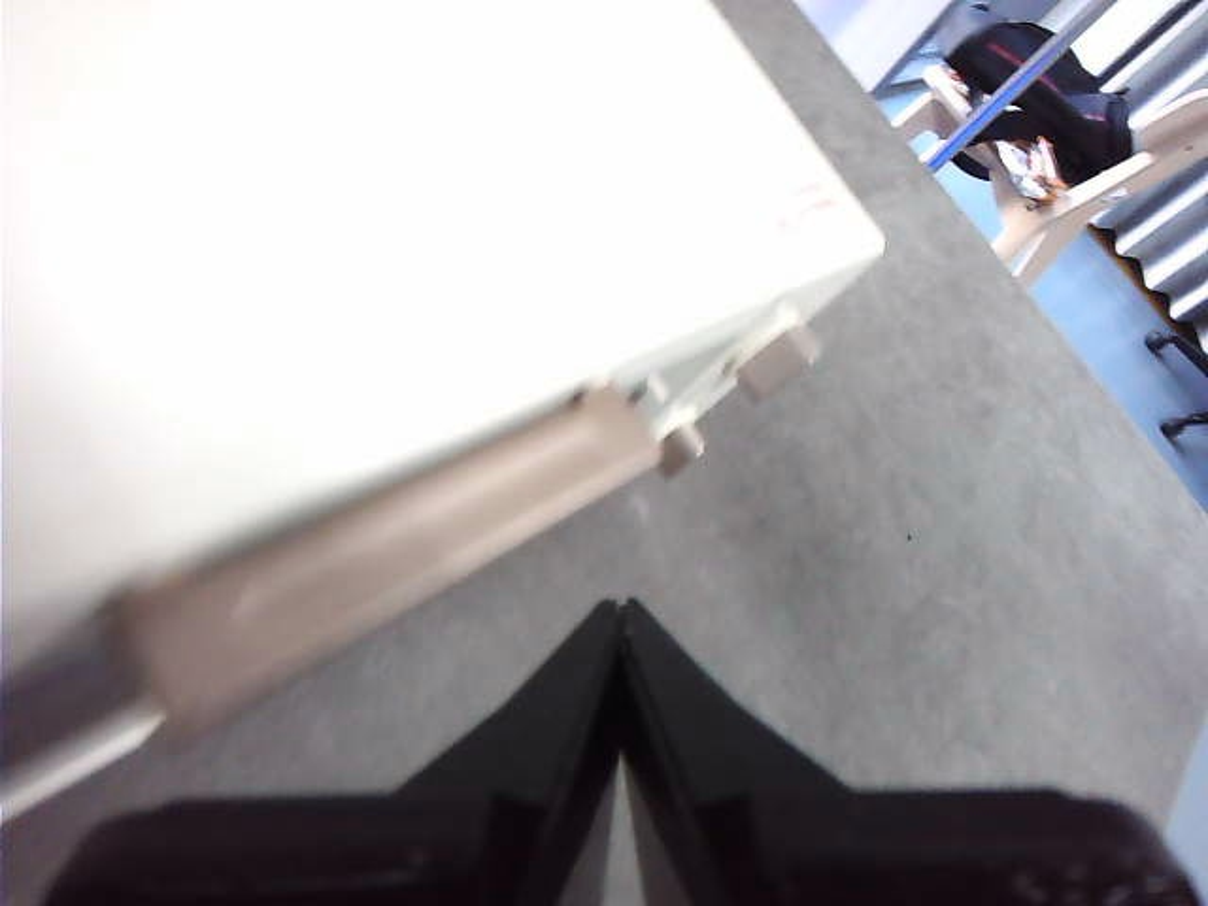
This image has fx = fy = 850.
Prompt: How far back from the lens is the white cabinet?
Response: 7.2 inches

